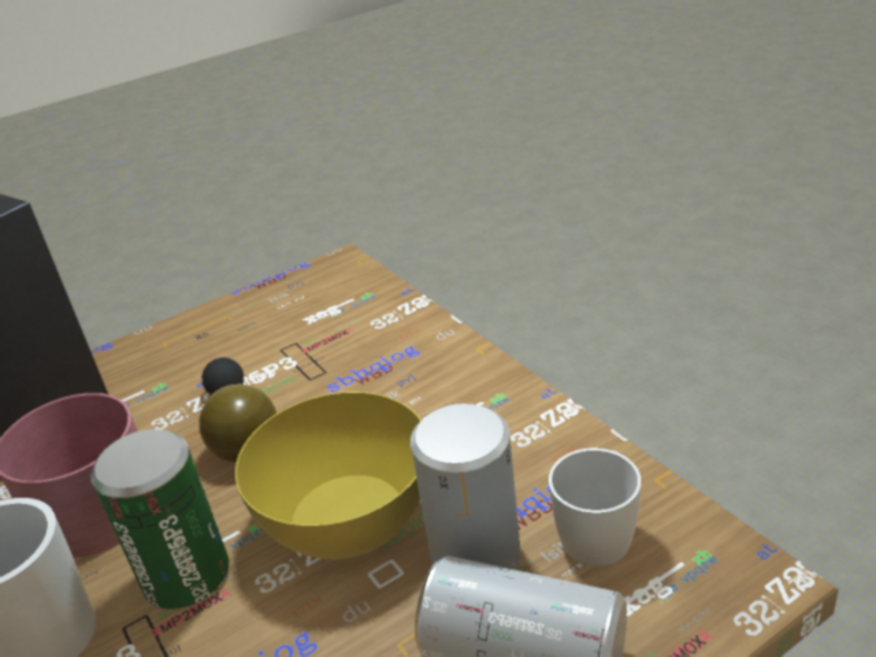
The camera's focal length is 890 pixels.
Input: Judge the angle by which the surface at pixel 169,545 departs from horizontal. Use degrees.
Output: 90°
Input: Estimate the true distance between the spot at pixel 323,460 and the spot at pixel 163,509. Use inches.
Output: 6.6 in
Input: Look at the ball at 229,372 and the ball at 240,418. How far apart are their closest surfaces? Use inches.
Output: 1.6 in
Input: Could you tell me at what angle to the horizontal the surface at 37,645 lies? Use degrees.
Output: 86°
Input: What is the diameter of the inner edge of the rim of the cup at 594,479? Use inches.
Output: 2.3 in
